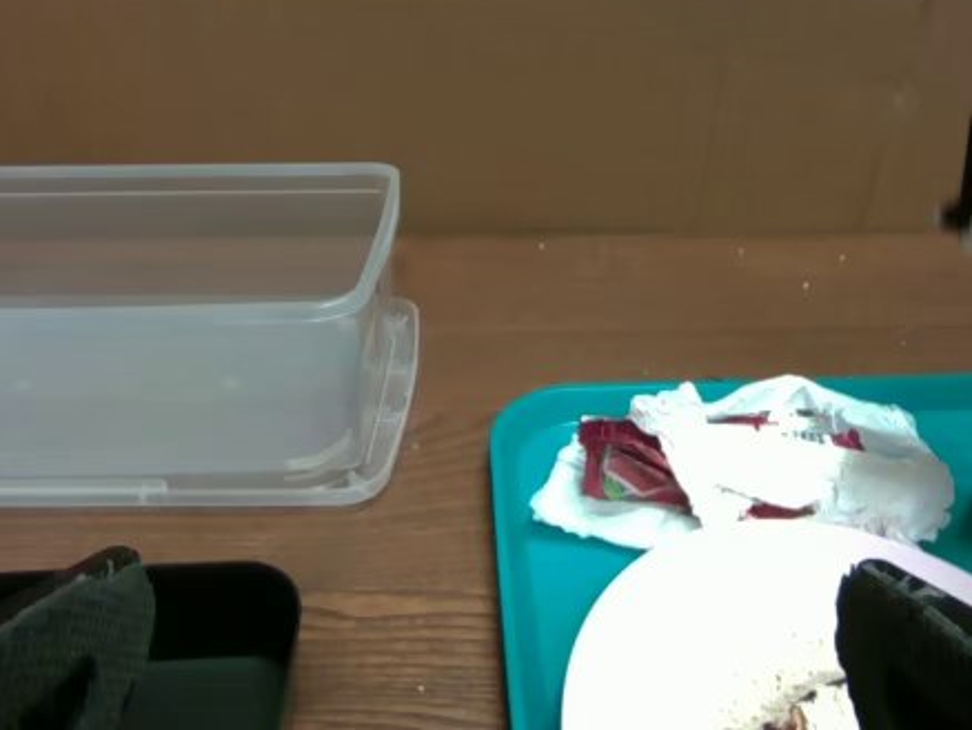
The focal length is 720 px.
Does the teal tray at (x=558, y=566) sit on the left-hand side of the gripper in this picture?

no

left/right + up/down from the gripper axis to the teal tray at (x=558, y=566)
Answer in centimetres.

right by 2.5 cm, down by 14.9 cm

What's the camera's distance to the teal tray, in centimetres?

30.3 cm

